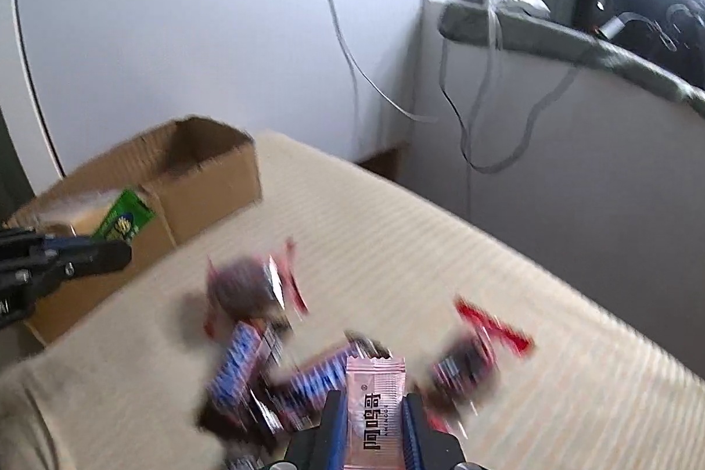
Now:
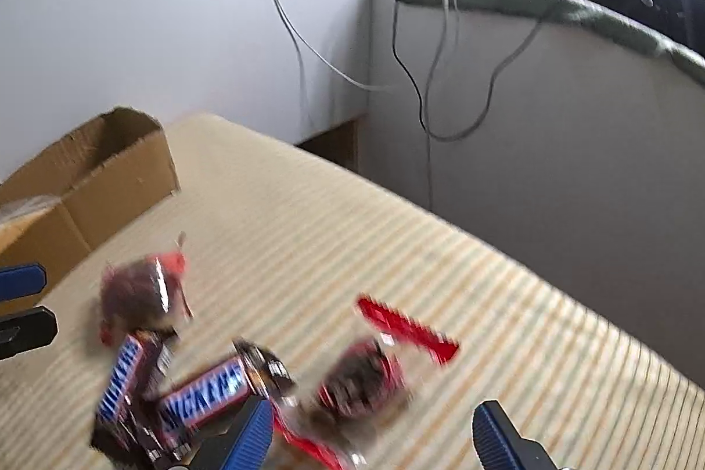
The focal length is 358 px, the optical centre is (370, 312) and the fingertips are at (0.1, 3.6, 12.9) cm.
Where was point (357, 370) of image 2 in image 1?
[464, 355]
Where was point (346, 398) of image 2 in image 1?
[458, 376]
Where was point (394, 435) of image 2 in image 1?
[484, 412]
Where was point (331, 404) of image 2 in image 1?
[446, 380]
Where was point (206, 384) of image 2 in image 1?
[329, 364]
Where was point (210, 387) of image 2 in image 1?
[333, 367]
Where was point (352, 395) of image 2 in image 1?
[462, 374]
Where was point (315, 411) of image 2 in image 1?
[430, 388]
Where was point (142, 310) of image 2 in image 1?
[256, 302]
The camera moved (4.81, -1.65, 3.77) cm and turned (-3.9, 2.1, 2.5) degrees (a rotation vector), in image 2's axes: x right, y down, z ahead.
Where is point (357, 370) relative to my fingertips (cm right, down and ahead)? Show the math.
In image 1: (464, 355)
Lens distortion: small
With the camera's turn undone = (464, 355) rotated by (3.9, -2.1, -2.5) degrees = (451, 326)
Disparity in x = 451 − 357 = 94 px
Pixels from centre = 451 − 370 = 81 px
Depth = (focal length × move right − pixels from centre × move ahead) ÷ disparity = (358 × 4.81 − 81 × 3.77) ÷ 94 = (1721.98 − 305.37) ÷ 94 = 1416.61 ÷ 94 = 15.1 cm
Right of the camera = (x − centre x) × depth ÷ focal length = (357 − 370) × 15.1 ÷ 358 = -0.5 cm
Down from the camera = (y − centre y) × depth ÷ focal length = (370 − 312) × 15.1 ÷ 358 = 2.4 cm
Offset = (right, down, depth) − fingertips = (-0.5, 2.4, 15.1) − (0.1, 3.6, 12.9) = (-0.6, -1.2, 2.2) cm
Between the fingers? no
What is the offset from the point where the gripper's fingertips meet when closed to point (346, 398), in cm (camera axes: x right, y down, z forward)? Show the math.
In image 1: (458, 376)
Lens distortion: small
With the camera's turn undone = (458, 376) rotated by (3.9, -2.1, -2.5) degrees = (446, 347)
Disparity in x = 446 − 346 = 100 px
Pixels from centre = 446 − 370 = 76 px
Depth = (focal length × move right − pixels from centre × move ahead) ÷ disparity = (358 × 4.81 − 76 × 3.77) ÷ 100 = (1721.98 − 286.52) ÷ 100 = 1435.46 ÷ 100 = 14.4 cm
Right of the camera = (x − centre x) × depth ÷ focal length = (346 − 370) × 14.4 ÷ 358 = -1.0 cm
Down from the camera = (y − centre y) × depth ÷ focal length = (398 − 312) × 14.4 ÷ 358 = 3.5 cm
Offset = (right, down, depth) − fingertips = (-1.0, 3.5, 14.4) − (0.1, 3.6, 12.9) = (-1.1, -0.1, 1.5) cm
Between the fingers? maybe
